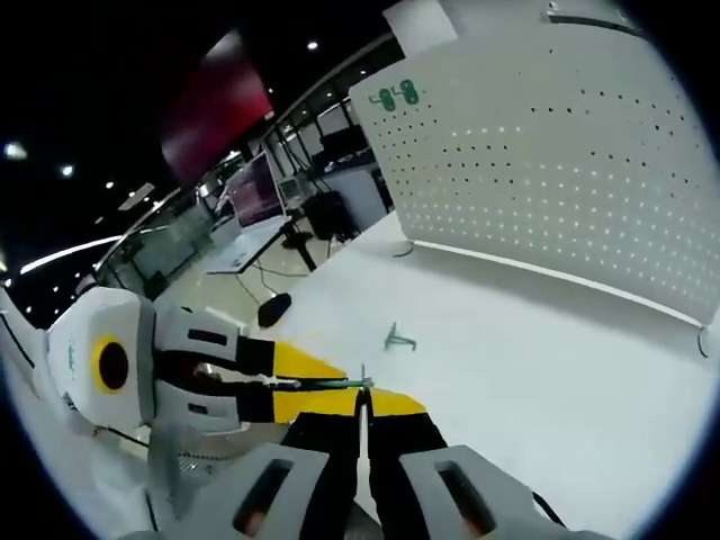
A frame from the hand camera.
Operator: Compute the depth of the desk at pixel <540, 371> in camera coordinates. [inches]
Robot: 8.1 in.
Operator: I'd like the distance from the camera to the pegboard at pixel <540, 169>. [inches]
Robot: 8.9 in.
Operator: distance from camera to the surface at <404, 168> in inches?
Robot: 16.2 in.
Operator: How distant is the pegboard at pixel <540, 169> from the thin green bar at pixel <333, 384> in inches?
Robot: 13.4 in.
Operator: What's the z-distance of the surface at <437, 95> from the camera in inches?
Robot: 10.2 in.
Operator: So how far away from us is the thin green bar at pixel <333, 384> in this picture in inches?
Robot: 5.3 in.
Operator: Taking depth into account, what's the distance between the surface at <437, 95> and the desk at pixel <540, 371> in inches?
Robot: 15.6 in.
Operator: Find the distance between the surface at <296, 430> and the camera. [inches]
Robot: 2.5 in.
